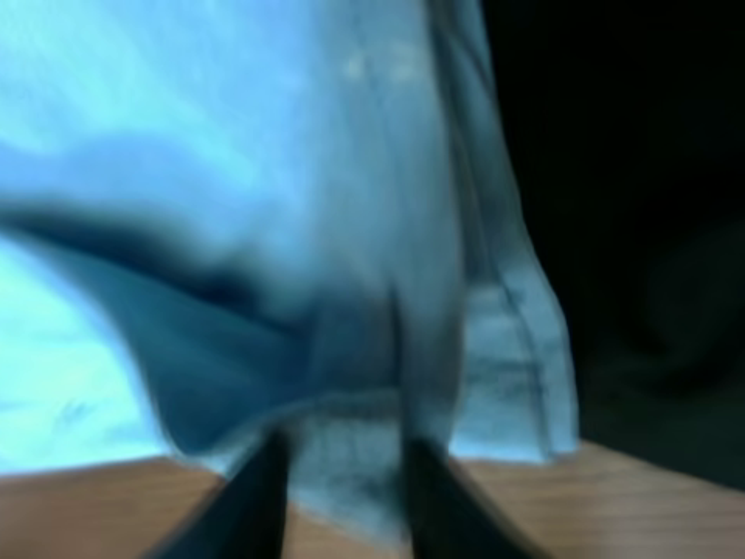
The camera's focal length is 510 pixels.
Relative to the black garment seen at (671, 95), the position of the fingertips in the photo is lower.
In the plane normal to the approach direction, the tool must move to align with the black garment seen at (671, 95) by 58 mm right and 64 mm up.
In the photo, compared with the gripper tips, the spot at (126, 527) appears lower.
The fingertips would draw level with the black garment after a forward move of 23 mm.
